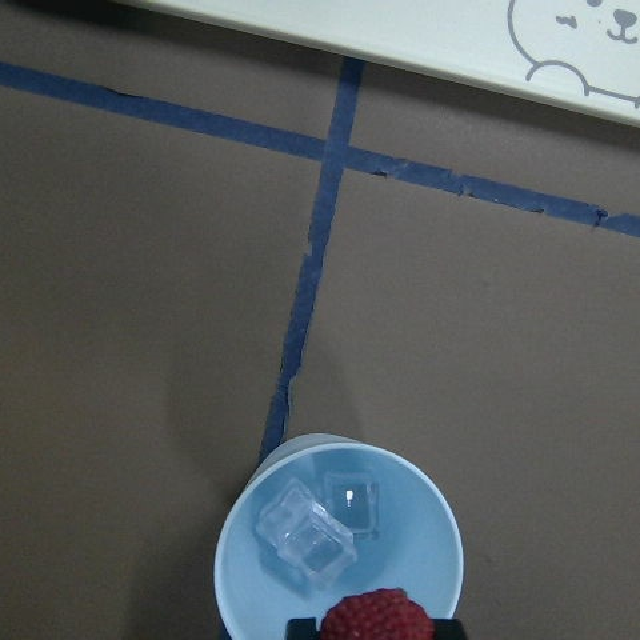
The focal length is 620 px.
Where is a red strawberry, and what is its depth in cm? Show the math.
Location: (382, 614)
Opposite edges: (327, 614), (425, 614)
Size in pixels = 425 - 327 = 98 px
True size ≈ 2.4 cm
Distance from the camera = focal length · true size / size in pixels = 620 · 2.4 / 98 = 15.2 cm
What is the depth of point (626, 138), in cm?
28.9
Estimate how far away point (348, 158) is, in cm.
27.4
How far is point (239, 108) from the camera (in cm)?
26.9
